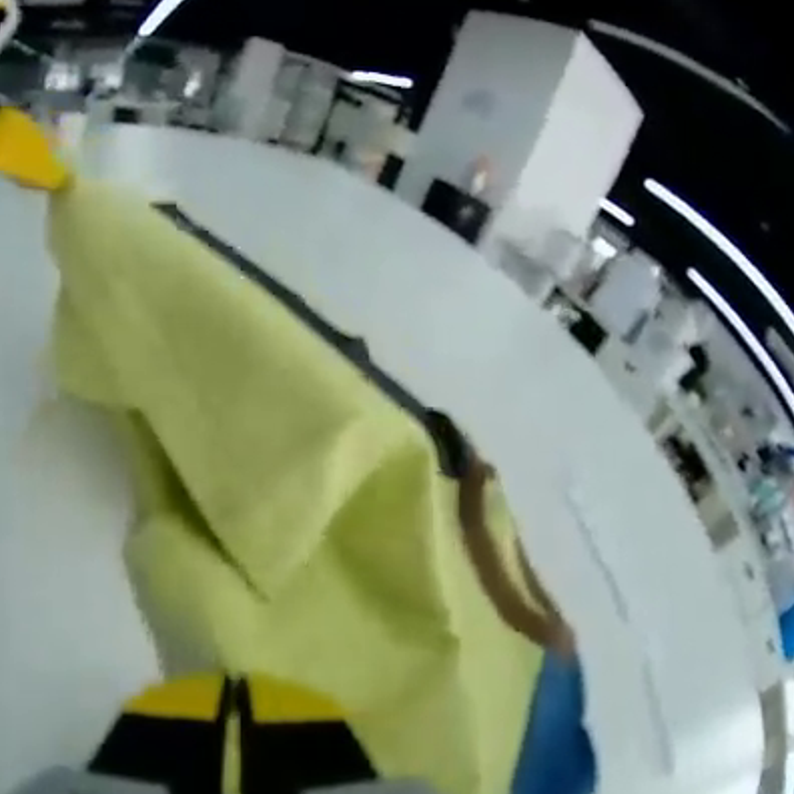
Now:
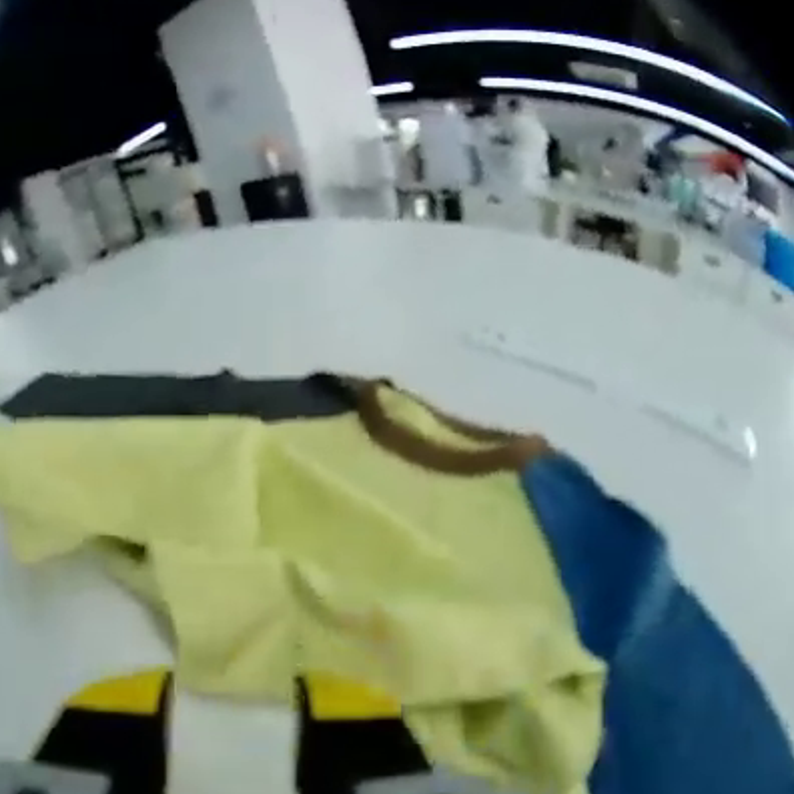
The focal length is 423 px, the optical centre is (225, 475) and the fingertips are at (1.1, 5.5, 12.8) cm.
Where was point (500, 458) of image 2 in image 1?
[540, 628]
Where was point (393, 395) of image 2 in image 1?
[494, 495]
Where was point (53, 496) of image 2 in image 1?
[131, 333]
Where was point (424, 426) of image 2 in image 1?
[506, 549]
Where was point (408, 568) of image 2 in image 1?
[430, 693]
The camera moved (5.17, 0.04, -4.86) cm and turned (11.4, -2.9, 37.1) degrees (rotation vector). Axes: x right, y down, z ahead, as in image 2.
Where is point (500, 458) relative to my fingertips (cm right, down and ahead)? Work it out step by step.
Match in image 1: (540, 628)
Lens distortion: too large to triangulate
Estimated depth ≈ 20.5 cm
Right of the camera ≈ 15.7 cm
Down from the camera ≈ -1.0 cm
Offset = (right, down, depth) − fingertips = (15.7, -1.0, 20.5) − (1.1, 5.5, 12.8) = (14.6, -6.5, 7.7) cm
Would closing now pinch that exact spot? no
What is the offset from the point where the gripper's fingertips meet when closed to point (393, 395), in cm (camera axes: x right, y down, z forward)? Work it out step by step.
Match in image 1: (494, 495)
Lens distortion: too large to triangulate
Estimated depth ≈ 26.8 cm
Right of the camera ≈ 11.5 cm
Down from the camera ≈ -5.4 cm
Offset = (right, down, depth) − fingertips = (11.5, -5.4, 26.8) − (1.1, 5.5, 12.8) = (10.4, -10.9, 14.0) cm
Would closing now pinch that exact spot? no
